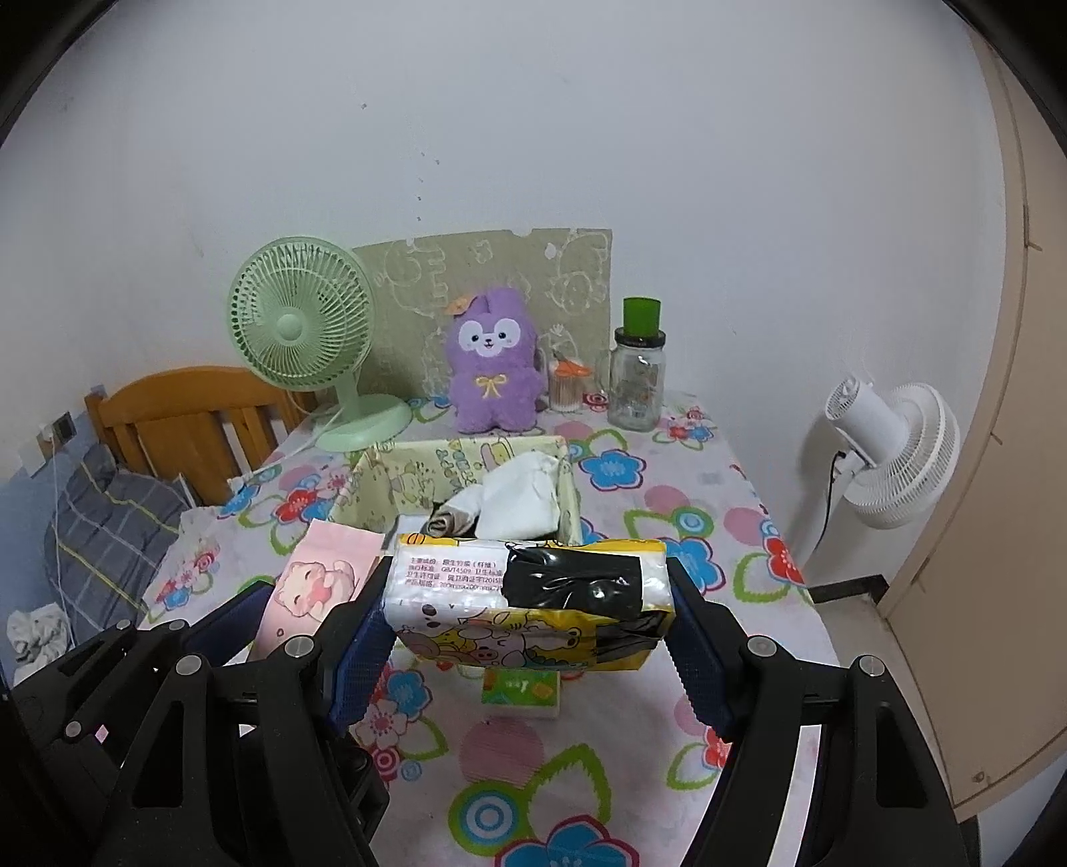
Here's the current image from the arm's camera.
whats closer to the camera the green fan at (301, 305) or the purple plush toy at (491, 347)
The green fan
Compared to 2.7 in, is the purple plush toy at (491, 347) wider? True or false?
True
